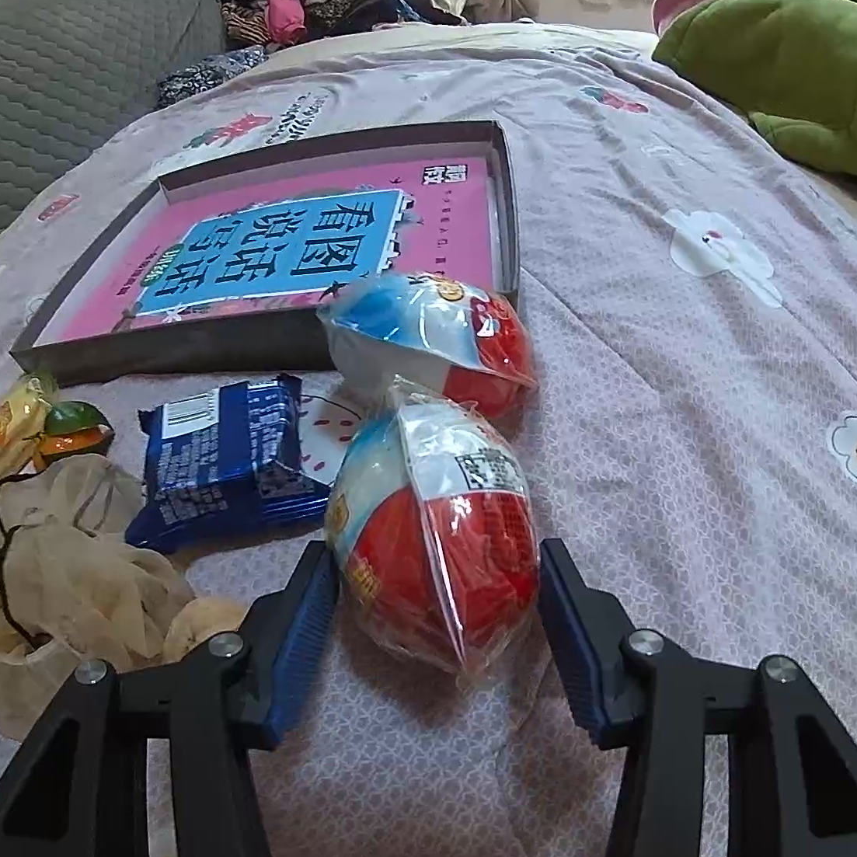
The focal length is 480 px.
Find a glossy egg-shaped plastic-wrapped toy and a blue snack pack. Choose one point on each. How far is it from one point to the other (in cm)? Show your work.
Glossy egg-shaped plastic-wrapped toy: pixel (435, 332), depth: about 13.4 cm
Blue snack pack: pixel (224, 472), depth: about 12.9 cm
Offset across the image: about 7.4 cm
Depth offset = 13.4 - 12.9 = 0.5 cm
Total distance = sqrt(offset across the image^2 + depth offset^2) = sqrt(7.4^2 + 0.5^2) = 7.4 cm
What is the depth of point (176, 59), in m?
0.915
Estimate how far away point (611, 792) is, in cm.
8.7
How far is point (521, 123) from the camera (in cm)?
36.4
